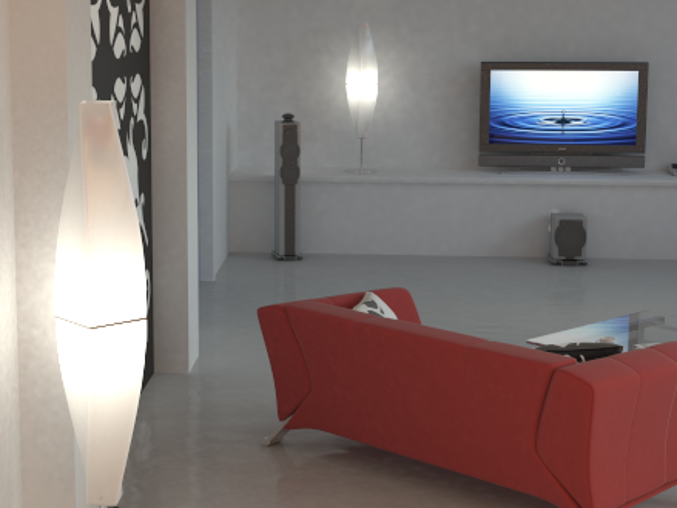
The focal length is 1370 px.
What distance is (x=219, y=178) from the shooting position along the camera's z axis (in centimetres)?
1064

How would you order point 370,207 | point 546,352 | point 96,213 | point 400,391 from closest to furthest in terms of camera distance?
point 96,213 < point 546,352 < point 400,391 < point 370,207

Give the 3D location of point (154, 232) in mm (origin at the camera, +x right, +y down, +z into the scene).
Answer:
(-1029, -121, 7618)

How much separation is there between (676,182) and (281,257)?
3212 millimetres

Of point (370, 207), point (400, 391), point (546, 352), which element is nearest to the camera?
point (546, 352)

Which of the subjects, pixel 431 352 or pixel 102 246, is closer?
pixel 102 246

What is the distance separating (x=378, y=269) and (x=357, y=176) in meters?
0.90

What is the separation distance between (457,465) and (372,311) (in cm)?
89

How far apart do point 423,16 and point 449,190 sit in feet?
5.06

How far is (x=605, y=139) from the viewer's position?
11.5 metres

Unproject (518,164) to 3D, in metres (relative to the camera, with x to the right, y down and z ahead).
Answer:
(1.50, -0.75, 11.53)

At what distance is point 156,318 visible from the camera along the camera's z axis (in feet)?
25.3

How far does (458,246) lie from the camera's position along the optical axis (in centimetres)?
1132

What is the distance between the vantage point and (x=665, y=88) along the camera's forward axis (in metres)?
11.6

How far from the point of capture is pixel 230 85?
11254mm

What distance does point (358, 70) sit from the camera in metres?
11.3

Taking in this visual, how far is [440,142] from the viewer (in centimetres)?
1177

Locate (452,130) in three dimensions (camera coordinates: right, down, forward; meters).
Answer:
(0.97, -1.06, 11.74)

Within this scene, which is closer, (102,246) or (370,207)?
(102,246)

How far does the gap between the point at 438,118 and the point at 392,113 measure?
40 cm

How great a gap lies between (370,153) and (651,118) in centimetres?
237

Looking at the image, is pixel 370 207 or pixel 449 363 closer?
pixel 449 363

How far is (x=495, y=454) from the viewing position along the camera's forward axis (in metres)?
5.60
